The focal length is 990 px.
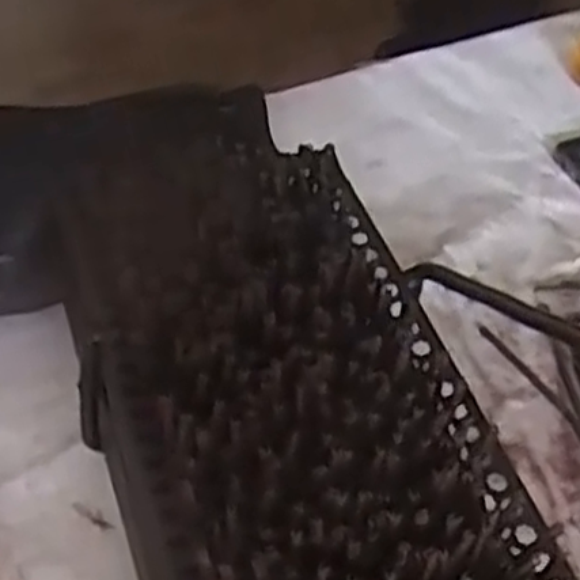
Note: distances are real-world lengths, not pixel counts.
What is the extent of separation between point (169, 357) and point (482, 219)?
290 millimetres

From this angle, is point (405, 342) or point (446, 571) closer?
point (446, 571)

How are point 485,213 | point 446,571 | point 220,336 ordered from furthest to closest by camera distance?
point 485,213, point 220,336, point 446,571

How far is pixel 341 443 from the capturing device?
0.36 metres

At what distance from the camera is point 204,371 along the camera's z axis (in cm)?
37.4

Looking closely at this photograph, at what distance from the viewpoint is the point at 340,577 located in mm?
319

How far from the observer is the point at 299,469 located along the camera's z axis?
1.136 feet

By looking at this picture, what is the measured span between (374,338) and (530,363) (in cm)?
18.1

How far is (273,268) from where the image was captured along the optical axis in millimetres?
411

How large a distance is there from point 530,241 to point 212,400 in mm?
312

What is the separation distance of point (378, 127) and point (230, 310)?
0.32m

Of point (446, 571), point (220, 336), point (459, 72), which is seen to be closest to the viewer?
point (446, 571)

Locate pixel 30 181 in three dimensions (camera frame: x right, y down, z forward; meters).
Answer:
(-0.154, -0.065, 0.595)

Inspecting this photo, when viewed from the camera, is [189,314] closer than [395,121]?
Yes

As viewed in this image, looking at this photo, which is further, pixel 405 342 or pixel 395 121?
pixel 395 121

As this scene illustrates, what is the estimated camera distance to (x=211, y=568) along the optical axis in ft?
1.08

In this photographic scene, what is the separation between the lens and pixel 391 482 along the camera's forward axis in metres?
0.35

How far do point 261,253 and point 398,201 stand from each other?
22.6cm

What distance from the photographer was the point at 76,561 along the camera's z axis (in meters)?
0.43

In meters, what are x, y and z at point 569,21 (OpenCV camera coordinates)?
(0.221, -0.212, 0.769)

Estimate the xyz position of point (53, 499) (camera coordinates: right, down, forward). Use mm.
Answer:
(-107, 95, 461)

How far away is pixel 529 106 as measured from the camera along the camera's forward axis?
2.340 ft

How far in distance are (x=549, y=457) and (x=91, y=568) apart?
0.23 metres
